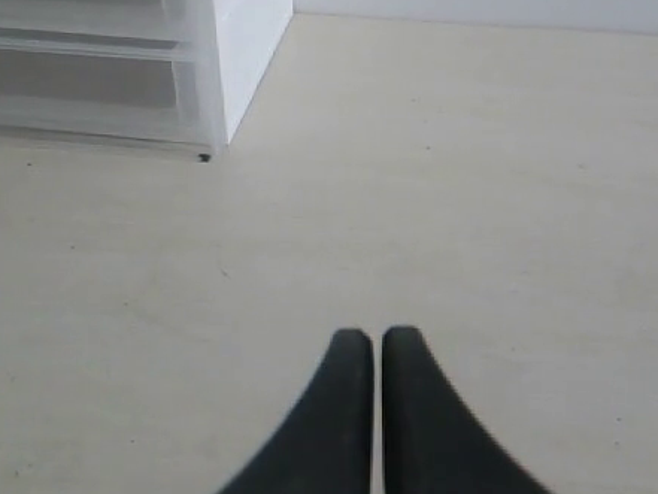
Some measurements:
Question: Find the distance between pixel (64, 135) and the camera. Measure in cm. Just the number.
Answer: 51

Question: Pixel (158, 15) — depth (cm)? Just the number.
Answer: 44

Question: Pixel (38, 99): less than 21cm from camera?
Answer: No.

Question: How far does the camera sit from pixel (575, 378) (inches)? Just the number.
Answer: 14

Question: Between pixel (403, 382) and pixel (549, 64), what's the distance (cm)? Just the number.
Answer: 56

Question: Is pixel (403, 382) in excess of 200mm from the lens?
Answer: No.

